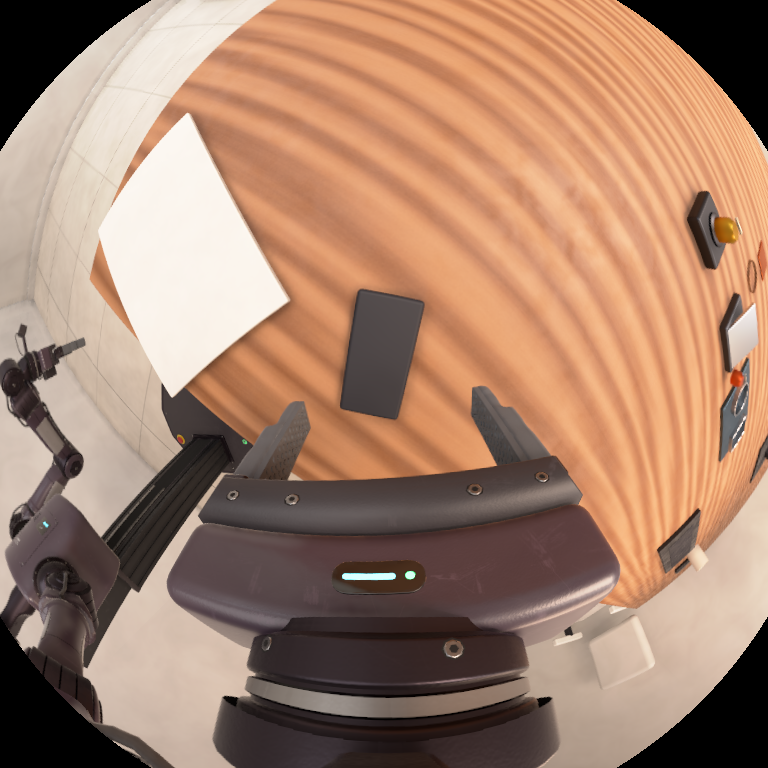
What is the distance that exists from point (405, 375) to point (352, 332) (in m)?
0.062

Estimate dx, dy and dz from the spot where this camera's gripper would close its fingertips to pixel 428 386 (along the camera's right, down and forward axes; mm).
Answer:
(40, -13, 98)

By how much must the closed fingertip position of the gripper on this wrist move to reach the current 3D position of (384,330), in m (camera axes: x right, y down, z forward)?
(-0.002, -0.062, 0.071)

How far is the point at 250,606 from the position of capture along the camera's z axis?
37 millimetres

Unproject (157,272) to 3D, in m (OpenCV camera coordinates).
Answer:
(-0.262, -0.129, 0.217)

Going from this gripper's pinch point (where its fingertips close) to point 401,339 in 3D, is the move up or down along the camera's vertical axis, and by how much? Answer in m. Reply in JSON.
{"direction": "up", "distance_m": 0.054}

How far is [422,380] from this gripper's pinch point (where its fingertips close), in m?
0.103

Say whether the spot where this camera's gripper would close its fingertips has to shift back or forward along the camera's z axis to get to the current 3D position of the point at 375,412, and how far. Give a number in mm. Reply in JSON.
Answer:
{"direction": "forward", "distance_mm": 103}

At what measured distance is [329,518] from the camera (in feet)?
0.203

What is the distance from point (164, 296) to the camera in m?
0.228

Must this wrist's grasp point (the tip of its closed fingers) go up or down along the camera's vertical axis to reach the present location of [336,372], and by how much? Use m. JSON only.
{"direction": "up", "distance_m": 0.026}

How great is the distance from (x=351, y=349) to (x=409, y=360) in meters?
0.054

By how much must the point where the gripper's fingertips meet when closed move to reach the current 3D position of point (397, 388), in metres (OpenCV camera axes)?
(0.010, -0.011, 0.092)

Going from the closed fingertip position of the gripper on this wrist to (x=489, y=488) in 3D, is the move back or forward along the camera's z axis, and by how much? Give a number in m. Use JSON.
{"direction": "back", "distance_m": 0.098}

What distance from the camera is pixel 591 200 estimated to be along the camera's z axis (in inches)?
6.79

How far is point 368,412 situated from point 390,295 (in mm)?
114

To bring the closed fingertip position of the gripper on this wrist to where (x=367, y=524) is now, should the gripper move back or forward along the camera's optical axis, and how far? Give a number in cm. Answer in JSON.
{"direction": "back", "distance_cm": 10.4}

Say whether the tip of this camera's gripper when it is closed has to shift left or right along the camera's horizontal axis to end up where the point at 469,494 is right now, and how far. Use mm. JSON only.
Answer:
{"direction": "right", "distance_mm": 20}

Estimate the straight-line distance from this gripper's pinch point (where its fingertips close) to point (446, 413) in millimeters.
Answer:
125

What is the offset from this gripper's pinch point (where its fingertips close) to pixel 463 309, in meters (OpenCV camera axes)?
(0.069, -0.082, 0.067)
